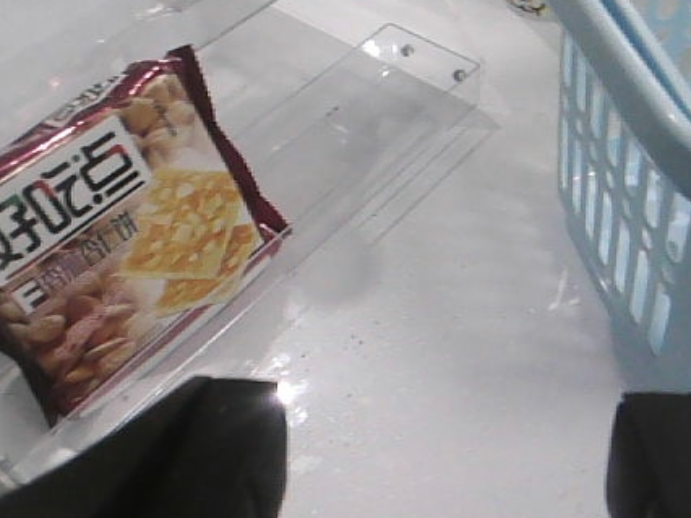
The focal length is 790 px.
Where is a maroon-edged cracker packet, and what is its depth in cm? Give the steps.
Position in the image: (120, 220)
Endpoints: (38, 123), (174, 331)
Span in pixels = √((174 - 38)² + (331 - 123)²) = 249 px
Physical span ≈ 11.4 cm
Distance = focal length × physical span / span in pixels = 790 × 11.4 / 249 = 36.2 cm
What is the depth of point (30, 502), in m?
0.078
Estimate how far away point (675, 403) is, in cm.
10.7
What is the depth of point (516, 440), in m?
0.382
